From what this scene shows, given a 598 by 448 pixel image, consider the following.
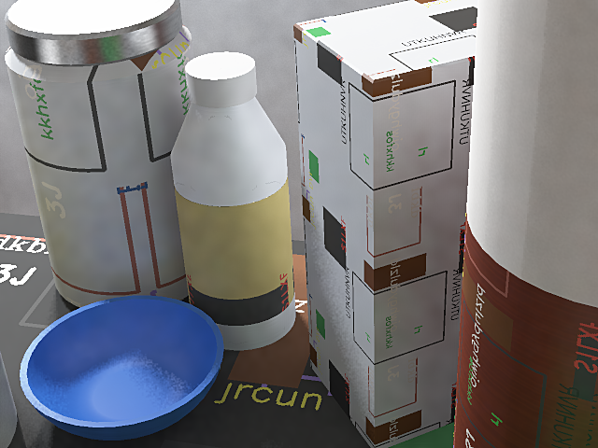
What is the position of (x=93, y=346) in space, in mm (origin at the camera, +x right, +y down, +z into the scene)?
(-97, 58, 453)

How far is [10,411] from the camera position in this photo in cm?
37.1

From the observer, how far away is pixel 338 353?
40.9 centimetres

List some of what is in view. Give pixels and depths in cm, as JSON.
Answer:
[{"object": "bowl", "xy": [122, 366], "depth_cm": 45.0}]

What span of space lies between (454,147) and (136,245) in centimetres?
18.4

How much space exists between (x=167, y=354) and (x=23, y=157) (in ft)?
1.33

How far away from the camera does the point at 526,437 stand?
0.857ft

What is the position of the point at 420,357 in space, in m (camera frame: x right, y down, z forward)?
(0.048, 0.053, 0.385)

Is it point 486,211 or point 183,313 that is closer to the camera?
point 486,211

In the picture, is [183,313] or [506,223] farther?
[183,313]

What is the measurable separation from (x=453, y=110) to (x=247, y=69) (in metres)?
0.11

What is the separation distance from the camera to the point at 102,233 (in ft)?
1.50

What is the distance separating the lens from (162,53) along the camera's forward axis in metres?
0.43

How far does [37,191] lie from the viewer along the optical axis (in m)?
0.47

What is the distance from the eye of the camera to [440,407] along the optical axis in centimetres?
40.5

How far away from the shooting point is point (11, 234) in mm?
561

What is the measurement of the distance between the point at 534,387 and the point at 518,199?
0.176 ft

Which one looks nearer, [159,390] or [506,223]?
[506,223]
